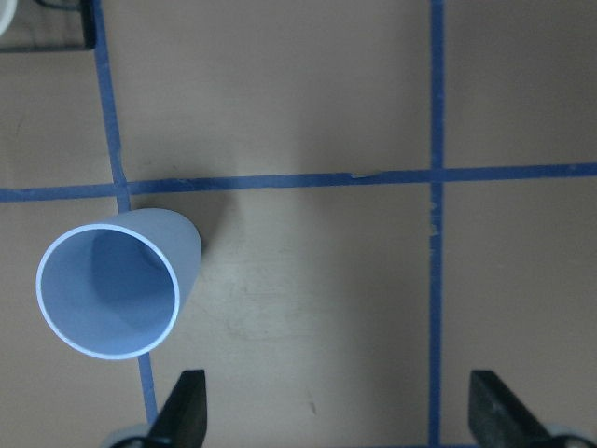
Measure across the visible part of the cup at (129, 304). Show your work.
True size ≈ 7.7 cm
Edges: (104, 221), (144, 353)
Size in the image = √((144 - 104)² + (353 - 221)²) = 138 px
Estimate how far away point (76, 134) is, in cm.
31.9
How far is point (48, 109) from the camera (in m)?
0.315
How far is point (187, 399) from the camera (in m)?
0.125
